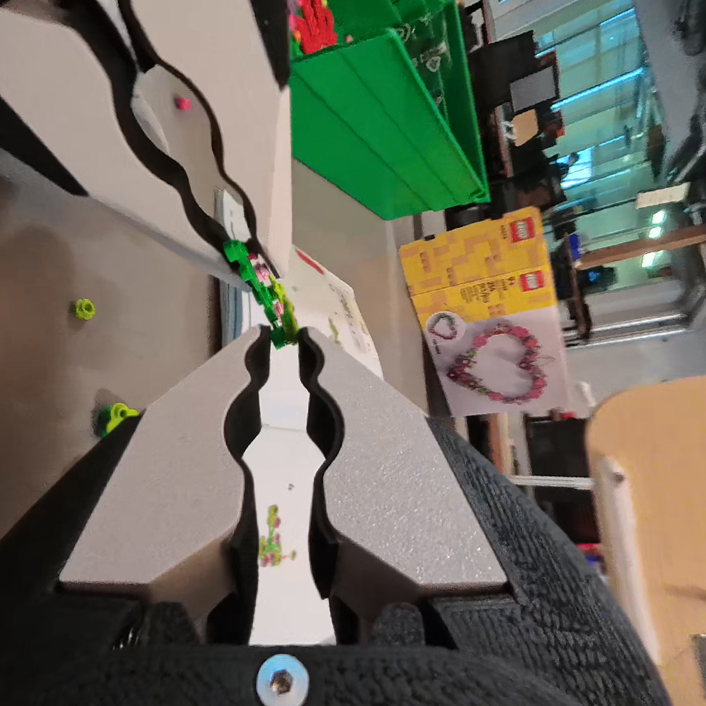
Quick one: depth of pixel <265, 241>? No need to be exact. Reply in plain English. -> Pixel <265, 241> sits about 14 cm away.
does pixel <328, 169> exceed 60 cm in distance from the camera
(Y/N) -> N
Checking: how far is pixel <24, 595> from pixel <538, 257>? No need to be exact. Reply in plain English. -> Approximately 50 cm.
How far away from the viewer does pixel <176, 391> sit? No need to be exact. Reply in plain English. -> About 10 cm from the camera.
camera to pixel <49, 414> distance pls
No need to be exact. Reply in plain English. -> Approximately 14 cm.
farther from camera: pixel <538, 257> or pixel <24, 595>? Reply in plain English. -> Pixel <538, 257> is further away.
